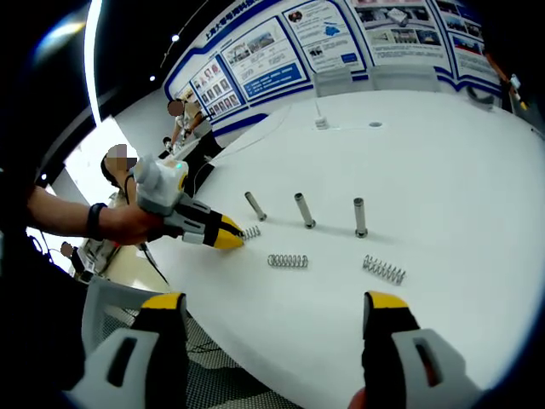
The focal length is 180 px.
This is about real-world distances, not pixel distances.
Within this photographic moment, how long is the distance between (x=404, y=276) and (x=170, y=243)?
0.490 metres

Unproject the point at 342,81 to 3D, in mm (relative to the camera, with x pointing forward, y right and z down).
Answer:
(1443, 710, -1378)

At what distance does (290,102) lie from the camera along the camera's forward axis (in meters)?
2.218

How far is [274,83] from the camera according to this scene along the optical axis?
6.761 feet

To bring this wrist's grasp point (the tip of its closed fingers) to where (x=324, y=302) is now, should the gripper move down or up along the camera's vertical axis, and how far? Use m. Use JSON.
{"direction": "down", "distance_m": 0.039}

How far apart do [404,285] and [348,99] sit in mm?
885

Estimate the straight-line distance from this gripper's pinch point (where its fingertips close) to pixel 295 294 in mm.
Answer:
81

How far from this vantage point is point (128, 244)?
208 millimetres

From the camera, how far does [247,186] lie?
43.6cm

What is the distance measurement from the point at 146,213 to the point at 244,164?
387 millimetres

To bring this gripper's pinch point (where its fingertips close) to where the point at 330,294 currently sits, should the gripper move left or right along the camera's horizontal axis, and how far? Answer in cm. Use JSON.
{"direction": "right", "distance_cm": 5.7}

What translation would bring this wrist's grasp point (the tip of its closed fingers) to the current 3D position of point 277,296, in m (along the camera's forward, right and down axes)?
(0.077, -0.002, 0.043)

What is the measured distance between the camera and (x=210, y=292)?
0.802 ft

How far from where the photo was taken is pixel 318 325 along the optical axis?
6.18 inches

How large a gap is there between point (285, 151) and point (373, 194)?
0.313 metres

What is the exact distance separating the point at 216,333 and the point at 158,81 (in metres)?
5.273

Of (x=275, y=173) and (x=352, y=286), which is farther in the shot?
(x=275, y=173)

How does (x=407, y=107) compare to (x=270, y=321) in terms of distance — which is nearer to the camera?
(x=270, y=321)

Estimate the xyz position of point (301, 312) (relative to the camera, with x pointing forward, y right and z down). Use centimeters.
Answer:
(17.6, 2.8, 11.3)

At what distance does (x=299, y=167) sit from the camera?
39.9 centimetres

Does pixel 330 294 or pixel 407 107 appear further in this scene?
pixel 407 107

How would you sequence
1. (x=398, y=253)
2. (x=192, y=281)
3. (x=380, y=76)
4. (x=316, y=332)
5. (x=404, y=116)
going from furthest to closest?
(x=380, y=76) → (x=404, y=116) → (x=192, y=281) → (x=398, y=253) → (x=316, y=332)

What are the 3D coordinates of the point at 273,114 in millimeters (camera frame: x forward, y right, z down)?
(1017, -14, -608)

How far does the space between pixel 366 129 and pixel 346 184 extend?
24.7 centimetres

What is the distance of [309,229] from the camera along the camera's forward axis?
259mm

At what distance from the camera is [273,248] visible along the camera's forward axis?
10.29 inches

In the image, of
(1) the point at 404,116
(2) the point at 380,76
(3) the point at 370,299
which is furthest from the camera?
(2) the point at 380,76
